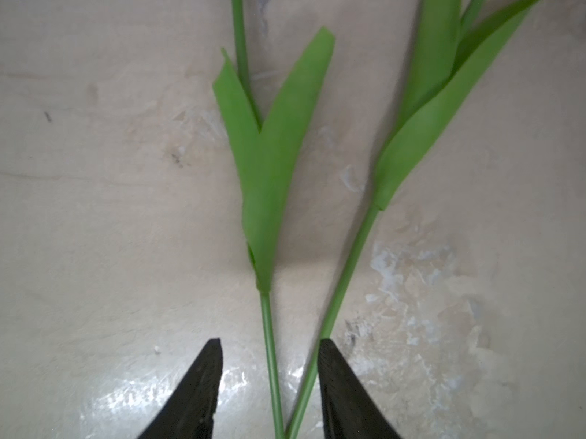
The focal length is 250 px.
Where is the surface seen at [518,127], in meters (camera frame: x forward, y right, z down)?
(0.132, 0.110, -0.042)

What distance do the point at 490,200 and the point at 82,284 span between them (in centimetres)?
21.2

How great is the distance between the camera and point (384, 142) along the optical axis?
0.125 metres

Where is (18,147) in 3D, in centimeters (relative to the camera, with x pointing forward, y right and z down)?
(10.8, -13.4, -3.3)

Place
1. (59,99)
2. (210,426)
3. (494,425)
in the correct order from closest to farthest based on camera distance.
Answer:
(210,426)
(59,99)
(494,425)

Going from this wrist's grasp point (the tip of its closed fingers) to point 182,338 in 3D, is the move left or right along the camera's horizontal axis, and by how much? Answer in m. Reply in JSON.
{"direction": "left", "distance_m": 0.049}

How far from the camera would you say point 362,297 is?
13.4cm

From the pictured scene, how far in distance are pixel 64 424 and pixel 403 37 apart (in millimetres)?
256

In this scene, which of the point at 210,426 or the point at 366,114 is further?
the point at 366,114

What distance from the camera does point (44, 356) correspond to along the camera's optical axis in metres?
0.121

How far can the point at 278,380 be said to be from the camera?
13.3 cm

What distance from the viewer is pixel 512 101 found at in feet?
0.428

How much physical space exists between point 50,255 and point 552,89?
26.0 centimetres

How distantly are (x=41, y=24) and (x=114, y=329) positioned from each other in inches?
5.61

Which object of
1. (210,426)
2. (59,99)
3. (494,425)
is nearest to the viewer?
(210,426)

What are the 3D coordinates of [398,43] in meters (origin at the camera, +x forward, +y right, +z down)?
(0.121, 0.049, -0.078)

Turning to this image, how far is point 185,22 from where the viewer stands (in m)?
0.110

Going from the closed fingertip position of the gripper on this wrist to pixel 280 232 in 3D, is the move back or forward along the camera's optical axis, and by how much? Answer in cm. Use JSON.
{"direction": "forward", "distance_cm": 3.1}

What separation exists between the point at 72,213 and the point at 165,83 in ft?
0.251

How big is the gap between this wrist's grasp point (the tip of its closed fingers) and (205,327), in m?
0.049

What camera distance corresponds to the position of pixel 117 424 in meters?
0.128

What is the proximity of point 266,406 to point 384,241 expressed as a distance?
10.5cm

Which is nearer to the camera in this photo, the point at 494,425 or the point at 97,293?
the point at 97,293

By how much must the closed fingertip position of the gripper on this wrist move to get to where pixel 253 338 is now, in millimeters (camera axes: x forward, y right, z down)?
(36, -11, 9)

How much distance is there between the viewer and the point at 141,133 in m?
0.113

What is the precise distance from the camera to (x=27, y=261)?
114mm

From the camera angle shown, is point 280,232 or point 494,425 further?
point 494,425
